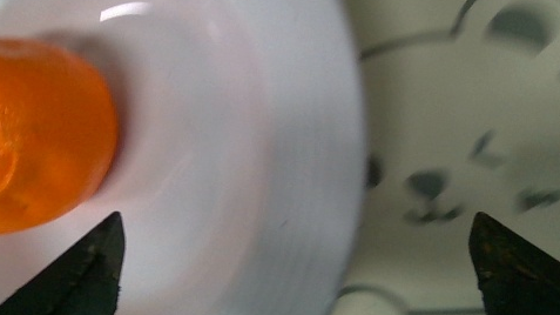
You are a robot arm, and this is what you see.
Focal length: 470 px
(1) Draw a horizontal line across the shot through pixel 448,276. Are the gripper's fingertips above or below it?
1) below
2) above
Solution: 2
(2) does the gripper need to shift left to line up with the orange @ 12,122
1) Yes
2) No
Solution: 1
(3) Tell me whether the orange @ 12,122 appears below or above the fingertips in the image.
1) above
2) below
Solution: 1
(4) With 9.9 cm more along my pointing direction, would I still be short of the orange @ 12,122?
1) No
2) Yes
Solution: 1
